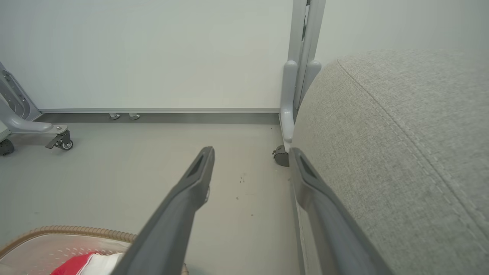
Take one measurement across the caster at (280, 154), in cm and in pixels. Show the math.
Real size ~ 5.9 cm
Endpoints: (277, 147), (285, 166)
Size in pixels = sqrt((285 - 277)**2 + (166 - 147)**2) = 21 px
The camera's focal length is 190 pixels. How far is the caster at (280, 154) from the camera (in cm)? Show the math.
Depth = focal length * real size / size in pixels = 190 * 5.9 / 21 = 53.4 cm
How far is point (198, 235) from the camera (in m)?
0.399
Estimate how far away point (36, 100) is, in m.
0.667
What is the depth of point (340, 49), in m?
0.506
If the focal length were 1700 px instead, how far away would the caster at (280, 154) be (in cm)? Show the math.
Depth = focal length * real size / size in pixels = 1700 * 5.9 / 21 = 477.6 cm
